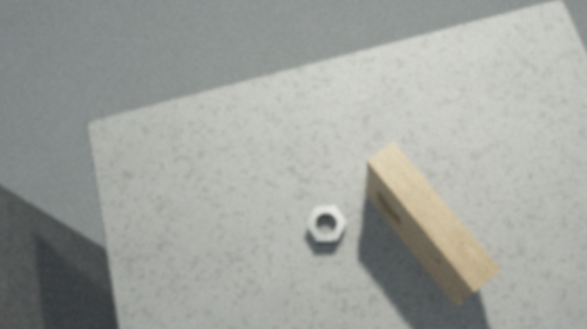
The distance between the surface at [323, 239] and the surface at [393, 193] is 5 inches.
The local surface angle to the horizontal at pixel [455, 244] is 1 deg.
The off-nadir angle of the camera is 18 deg.
